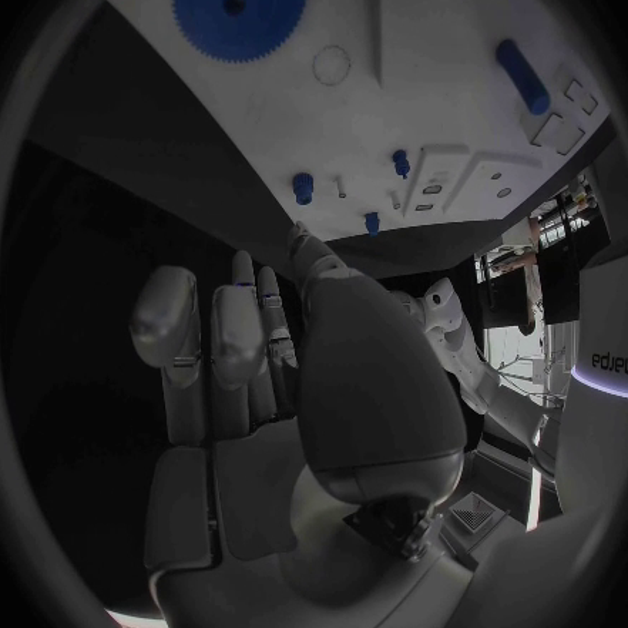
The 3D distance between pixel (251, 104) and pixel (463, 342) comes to 49.3 cm.
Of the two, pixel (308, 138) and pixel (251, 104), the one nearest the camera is pixel (251, 104).
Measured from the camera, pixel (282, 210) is 23.3 cm away.
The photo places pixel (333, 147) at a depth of 14.0 cm.
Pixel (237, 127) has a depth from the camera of 10.9 cm.
